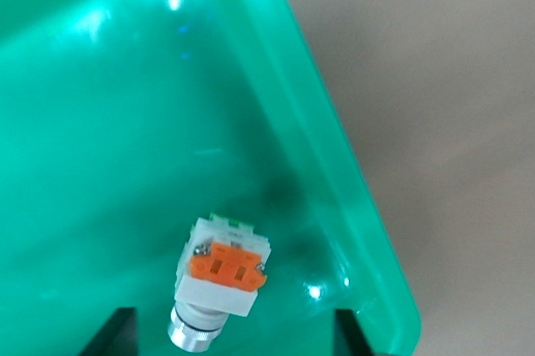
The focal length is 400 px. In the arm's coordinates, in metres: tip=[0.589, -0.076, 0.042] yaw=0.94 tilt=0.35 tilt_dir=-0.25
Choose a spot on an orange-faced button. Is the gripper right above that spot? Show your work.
Orange-faced button: at (223, 272)
Where the gripper would land: (232, 294)
Gap right in the picture ≈ -0.003 m
Gap up in the picture ≈ 0.011 m
Picture right, in the arm's axes = (cos(yaw), sin(yaw)) = (cos(0.94), sin(0.94)) = (0.590, 0.808)
Picture up, in the arm's axes = (-sin(yaw), cos(yaw)) = (-0.808, 0.590)
Move = gap right · picture right + gap up · picture up = -0.003 · (0.590, 0.808) + 0.011 · (-0.808, 0.590) = (-0.011, 0.004) m
New position = tip + move = (0.589, -0.076) + (-0.011, 0.004) = (0.578, -0.072) m
Distance to move = √((-0.011)² + 0.004²) = 0.012 m
Lined up (within 0.02 m)? 0.012 < 0.02, so yes
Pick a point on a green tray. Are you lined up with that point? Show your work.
Green tray: at (82, 125)
Where the gripper would land: (232, 294)
Gap right in the picture ≈ -0.060 m
Gap up in the picture ≈ 0.072 m
Picture right, in the arm's axes = (cos(yaw), sin(yaw)) = (cos(0.94), sin(0.94)) = (0.590, 0.808)
Picture up, in the arm's axes = (-sin(yaw), cos(yaw)) = (-0.808, 0.590)
Move = gap right · picture right + gap up · picture up = -0.060 · (0.590, 0.808) + 0.072 · (-0.808, 0.590) = (-0.094, -0.006) m
New position = tip + move = (0.589, -0.076) + (-0.094, -0.006) = (0.495, -0.082) m
Distance to move = √((-0.094)² + (-0.006)²) = 0.094 m
Lined up (within 0.02 m)? 0.094 ≥ 0.02, so no
